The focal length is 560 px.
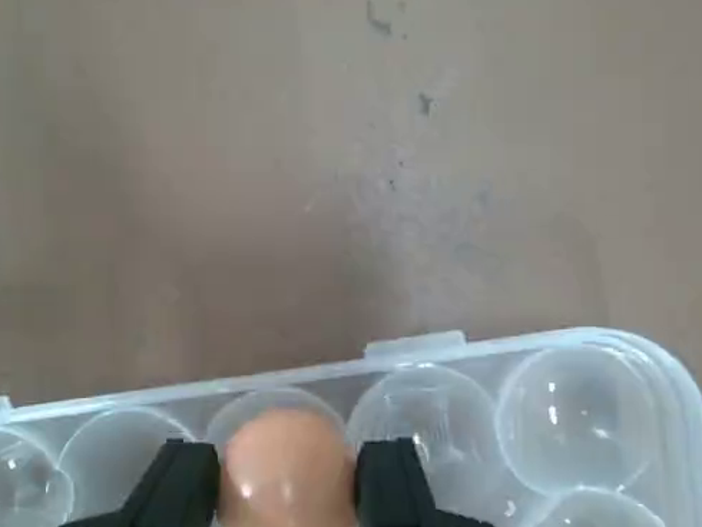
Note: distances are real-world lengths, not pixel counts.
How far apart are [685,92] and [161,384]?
0.715 feet

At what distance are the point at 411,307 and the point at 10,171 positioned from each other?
0.517 ft

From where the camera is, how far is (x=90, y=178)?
0.202m

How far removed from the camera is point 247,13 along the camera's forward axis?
0.205m

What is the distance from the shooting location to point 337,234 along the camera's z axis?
20.3 cm

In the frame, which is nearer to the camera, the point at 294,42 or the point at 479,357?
the point at 479,357

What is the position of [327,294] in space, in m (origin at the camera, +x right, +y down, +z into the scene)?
(-0.009, 0.011, 0.202)

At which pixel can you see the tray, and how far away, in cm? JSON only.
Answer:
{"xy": [550, 413], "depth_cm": 19.1}

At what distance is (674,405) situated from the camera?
16.9cm

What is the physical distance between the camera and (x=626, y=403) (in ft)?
0.586

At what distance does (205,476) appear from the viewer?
0.117 meters

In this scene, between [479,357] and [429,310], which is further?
[429,310]

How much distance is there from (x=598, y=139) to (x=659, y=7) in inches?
2.03

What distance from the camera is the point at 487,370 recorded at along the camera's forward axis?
0.175m

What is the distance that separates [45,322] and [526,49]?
0.203 m

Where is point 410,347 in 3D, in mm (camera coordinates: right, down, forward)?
(18, 25, 167)

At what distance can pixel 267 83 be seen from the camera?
20.4 centimetres
